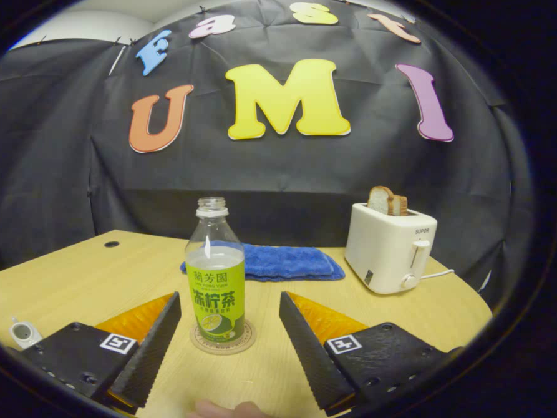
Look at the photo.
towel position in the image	[287, 262]
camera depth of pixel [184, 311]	25.9 cm.
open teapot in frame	NO.
